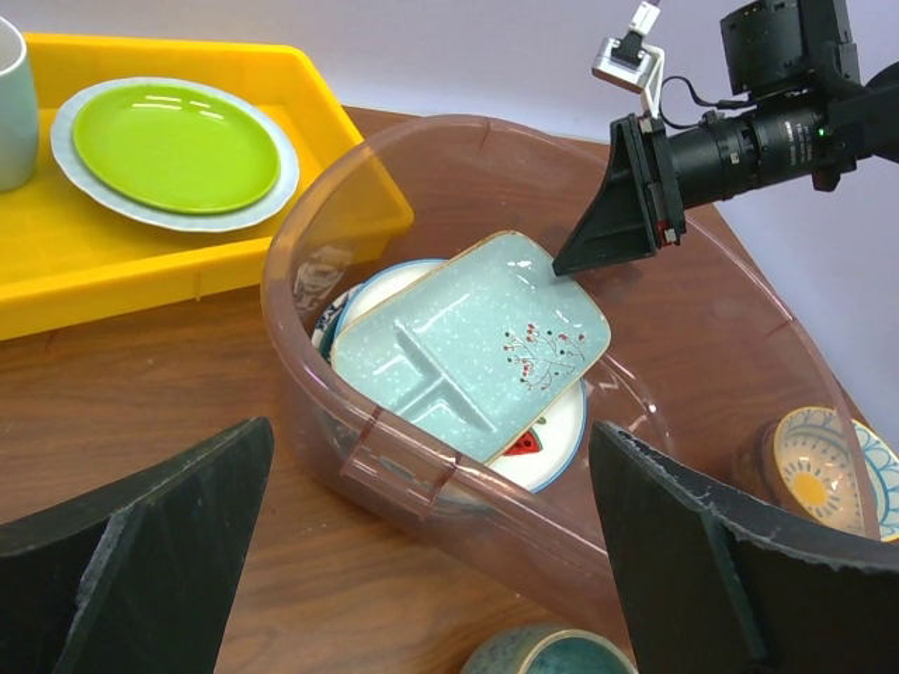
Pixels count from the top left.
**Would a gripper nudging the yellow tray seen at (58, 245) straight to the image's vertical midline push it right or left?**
right

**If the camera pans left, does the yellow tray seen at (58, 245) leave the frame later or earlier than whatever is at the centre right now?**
later

